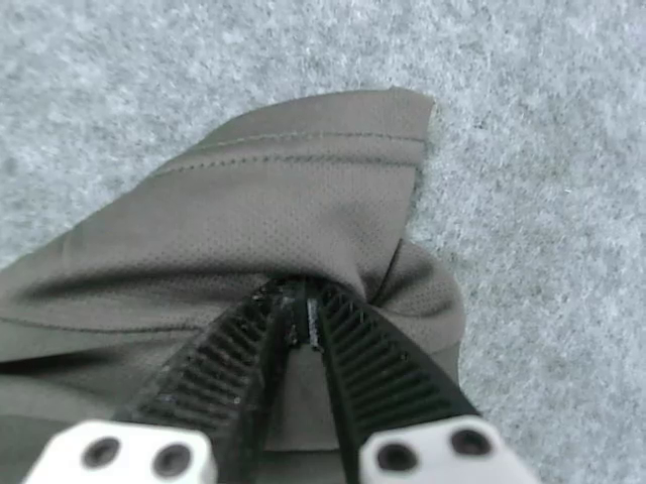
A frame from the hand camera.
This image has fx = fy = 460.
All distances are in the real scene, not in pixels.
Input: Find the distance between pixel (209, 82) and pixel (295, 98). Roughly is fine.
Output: 1 inch.
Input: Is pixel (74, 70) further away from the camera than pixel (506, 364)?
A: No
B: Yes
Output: A
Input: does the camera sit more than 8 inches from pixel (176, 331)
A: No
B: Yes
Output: A
